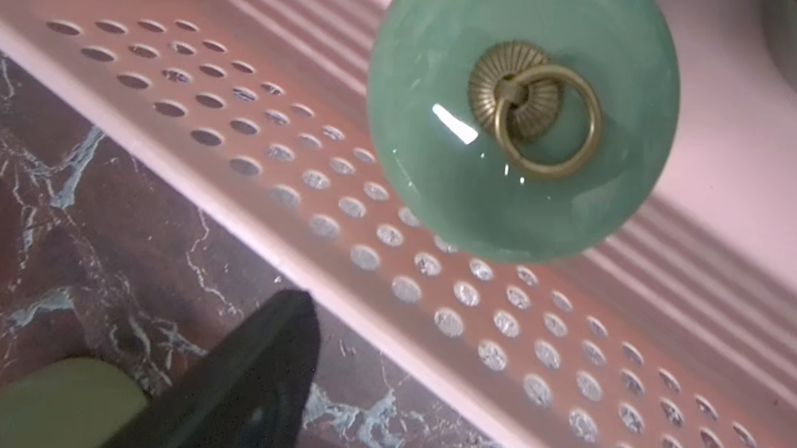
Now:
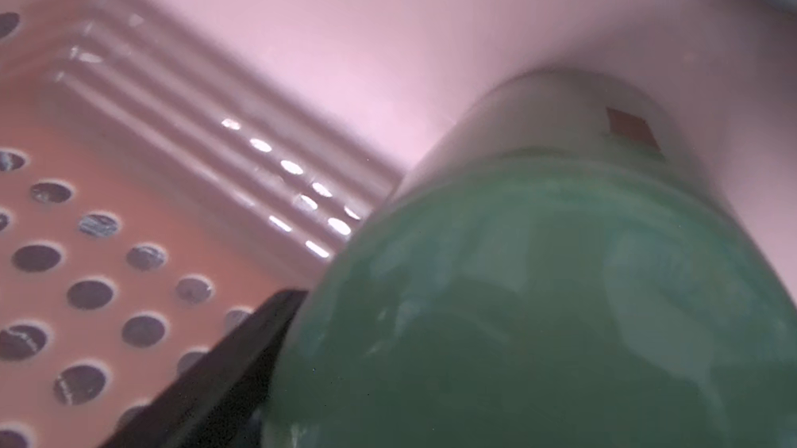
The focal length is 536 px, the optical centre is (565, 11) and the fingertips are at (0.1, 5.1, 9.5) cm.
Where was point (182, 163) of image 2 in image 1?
[289, 43]
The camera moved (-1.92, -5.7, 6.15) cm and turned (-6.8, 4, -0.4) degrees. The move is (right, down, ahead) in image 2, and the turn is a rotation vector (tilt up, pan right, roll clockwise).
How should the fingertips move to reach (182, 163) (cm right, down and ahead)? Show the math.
In image 1: (289, 43)
Lens distortion: small
Without the rotation = (289, 43) rotated by (6.8, -4, 0.4) degrees = (240, -23)
Parallax in y = -23 - 163 = -186 px
Pixels from centre = -23 - 11 = -34 px
Depth = (focal length * move down - pixels from centre * move ahead) / parallax = (536 * (-5.7) - (-34) * 6.15) / (-186) = (-3055.2 - (-209.1)) / (-186) = -2846.1 / (-186) = 15.3 cm
Right of the camera: about -11.0 cm
Down from the camera: about 4.1 cm
Offset = (right, down, depth) - fingertips = (-11.0, 4.1, 15.3) - (0.1, 5.1, 9.5) = (-11.1, -1.0, 5.8) cm
Between the fingers? no
